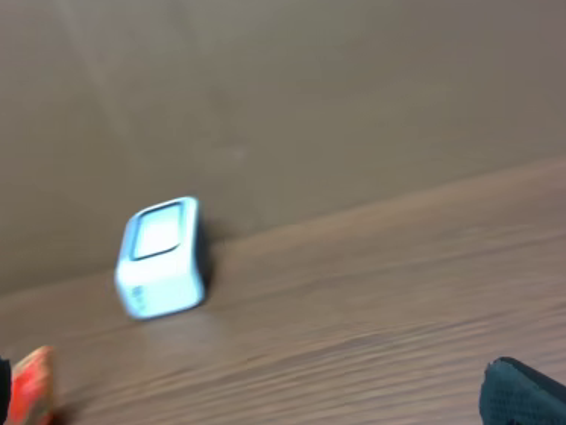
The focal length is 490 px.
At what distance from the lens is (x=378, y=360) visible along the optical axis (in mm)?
387

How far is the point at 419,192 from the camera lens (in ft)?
2.07

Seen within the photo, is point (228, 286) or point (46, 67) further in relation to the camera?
point (46, 67)

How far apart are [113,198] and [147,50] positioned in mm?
219

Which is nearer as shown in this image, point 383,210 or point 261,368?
point 261,368

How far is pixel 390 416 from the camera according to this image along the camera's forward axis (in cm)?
33.6

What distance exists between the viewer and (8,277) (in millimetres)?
782

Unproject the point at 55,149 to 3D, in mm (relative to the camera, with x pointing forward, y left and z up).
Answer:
(669, 321, 89)

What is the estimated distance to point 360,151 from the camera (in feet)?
2.04

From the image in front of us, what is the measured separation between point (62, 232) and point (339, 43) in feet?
1.60

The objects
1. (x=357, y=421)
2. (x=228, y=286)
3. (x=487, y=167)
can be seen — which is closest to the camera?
(x=357, y=421)

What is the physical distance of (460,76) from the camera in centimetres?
57.2

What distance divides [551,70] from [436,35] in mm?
131

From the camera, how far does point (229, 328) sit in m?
0.49

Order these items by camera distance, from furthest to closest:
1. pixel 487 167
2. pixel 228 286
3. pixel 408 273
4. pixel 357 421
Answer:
1. pixel 487 167
2. pixel 228 286
3. pixel 408 273
4. pixel 357 421

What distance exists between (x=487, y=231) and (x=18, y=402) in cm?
45.0

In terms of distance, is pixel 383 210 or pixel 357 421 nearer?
pixel 357 421

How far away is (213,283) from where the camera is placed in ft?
1.92

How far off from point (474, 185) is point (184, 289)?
0.36 meters

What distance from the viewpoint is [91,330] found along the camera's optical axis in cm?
57.6

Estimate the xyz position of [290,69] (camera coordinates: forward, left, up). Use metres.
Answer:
(0.588, -0.008, 0.171)

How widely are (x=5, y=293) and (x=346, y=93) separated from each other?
64.0 centimetres

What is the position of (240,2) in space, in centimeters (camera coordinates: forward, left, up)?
(56.1, 5.0, 24.3)
